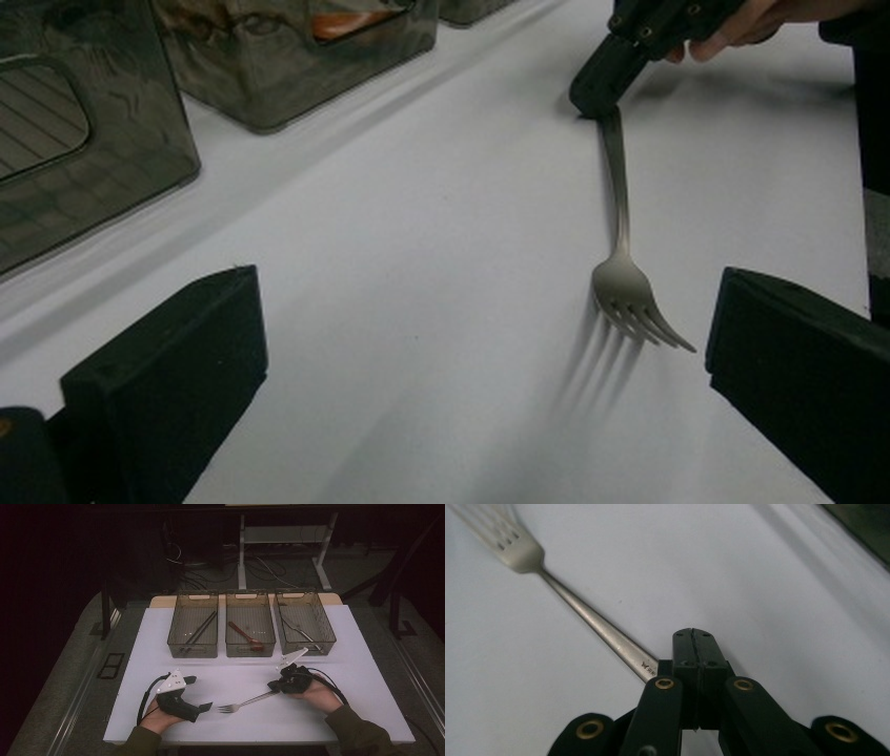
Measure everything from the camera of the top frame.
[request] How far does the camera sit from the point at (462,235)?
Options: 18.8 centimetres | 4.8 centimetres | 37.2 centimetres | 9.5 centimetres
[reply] 18.8 centimetres
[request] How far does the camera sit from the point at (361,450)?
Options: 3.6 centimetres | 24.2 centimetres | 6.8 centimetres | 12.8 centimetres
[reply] 12.8 centimetres
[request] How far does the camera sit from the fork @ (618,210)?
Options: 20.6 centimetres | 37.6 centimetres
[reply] 20.6 centimetres
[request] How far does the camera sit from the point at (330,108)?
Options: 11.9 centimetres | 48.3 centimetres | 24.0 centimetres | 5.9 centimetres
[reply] 24.0 centimetres
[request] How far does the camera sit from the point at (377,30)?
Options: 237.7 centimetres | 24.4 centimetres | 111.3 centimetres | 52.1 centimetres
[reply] 24.4 centimetres
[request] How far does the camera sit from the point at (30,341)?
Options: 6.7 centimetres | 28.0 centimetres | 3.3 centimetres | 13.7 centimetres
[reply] 13.7 centimetres
